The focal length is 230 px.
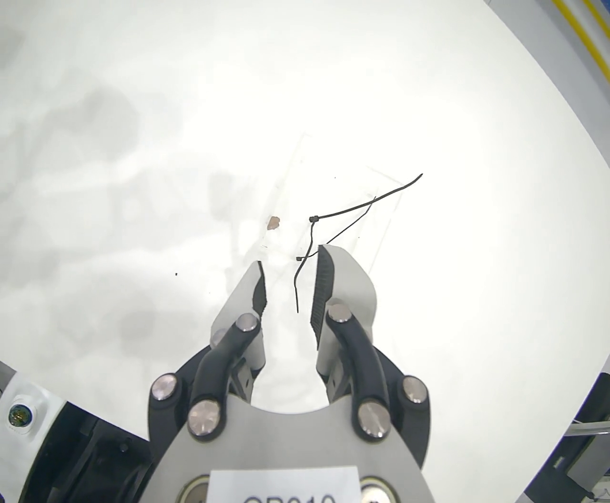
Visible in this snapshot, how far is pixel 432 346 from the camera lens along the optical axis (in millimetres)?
256

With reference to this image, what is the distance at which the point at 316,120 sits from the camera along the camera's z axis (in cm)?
21.1

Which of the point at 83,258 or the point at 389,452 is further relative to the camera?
the point at 83,258

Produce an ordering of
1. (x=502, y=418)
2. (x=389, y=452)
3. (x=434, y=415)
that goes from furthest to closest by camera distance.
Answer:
(x=502, y=418) → (x=434, y=415) → (x=389, y=452)

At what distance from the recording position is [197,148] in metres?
0.192

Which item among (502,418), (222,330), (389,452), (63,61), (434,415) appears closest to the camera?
(389,452)

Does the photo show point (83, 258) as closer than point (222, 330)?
No

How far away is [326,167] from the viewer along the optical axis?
0.709 feet

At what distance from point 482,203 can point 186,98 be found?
325mm

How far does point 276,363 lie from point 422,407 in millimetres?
180

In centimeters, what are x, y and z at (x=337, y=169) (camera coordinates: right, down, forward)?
(3.5, -7.4, 21.8)

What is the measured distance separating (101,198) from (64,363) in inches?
5.69

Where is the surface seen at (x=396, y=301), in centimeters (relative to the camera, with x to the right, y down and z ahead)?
(10.3, 5.8, 24.3)

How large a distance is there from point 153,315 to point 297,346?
13.2cm

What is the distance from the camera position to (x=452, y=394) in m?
0.266

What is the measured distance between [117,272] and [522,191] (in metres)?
0.445

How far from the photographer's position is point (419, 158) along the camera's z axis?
0.771ft

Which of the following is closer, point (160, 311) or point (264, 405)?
point (160, 311)

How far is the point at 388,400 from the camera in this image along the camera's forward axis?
0.199 feet

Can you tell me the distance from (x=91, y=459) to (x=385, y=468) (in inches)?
26.89

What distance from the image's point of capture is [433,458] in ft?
0.879

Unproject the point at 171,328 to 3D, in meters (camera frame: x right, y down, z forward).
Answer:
(-0.112, 0.072, 0.198)

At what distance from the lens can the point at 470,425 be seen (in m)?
0.275
